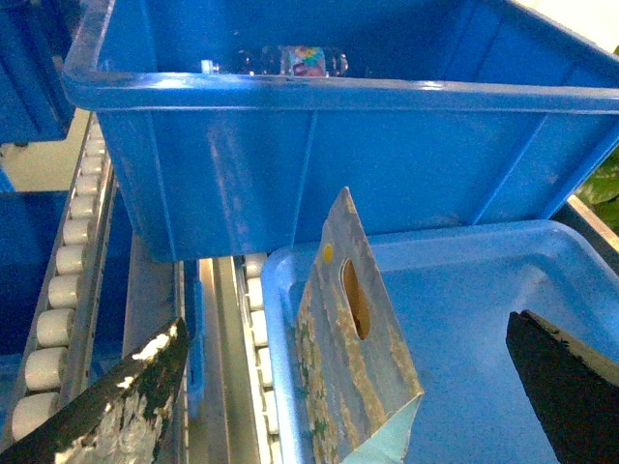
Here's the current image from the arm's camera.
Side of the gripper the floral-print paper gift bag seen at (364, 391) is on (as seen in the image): right
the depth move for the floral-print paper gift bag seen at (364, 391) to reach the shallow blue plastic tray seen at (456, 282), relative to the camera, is farther
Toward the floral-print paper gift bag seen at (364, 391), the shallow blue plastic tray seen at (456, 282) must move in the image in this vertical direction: down.
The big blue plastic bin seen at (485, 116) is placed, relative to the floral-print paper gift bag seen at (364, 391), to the right in this shot.
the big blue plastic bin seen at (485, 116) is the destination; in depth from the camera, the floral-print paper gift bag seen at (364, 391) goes farther
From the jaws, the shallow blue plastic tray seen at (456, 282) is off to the right as seen in the photo.
